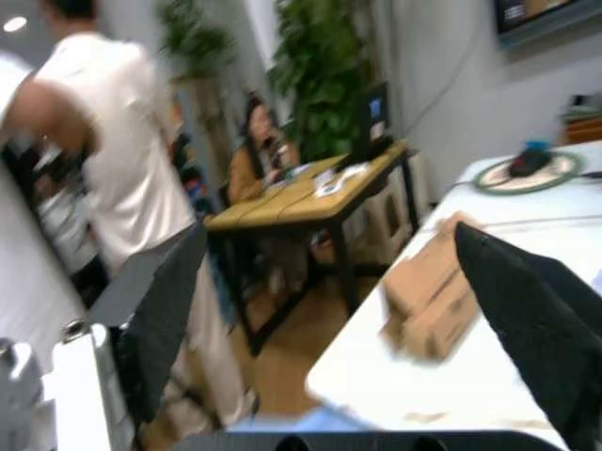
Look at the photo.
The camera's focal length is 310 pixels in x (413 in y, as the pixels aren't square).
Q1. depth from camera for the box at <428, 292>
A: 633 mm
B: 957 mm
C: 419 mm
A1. C: 419 mm

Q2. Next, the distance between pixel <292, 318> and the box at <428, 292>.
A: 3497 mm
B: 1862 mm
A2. B: 1862 mm

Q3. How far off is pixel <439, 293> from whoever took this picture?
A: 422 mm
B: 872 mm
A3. A: 422 mm

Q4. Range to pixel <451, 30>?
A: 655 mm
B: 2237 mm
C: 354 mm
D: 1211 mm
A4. B: 2237 mm

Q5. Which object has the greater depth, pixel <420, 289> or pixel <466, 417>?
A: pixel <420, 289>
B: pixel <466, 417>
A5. A: pixel <420, 289>

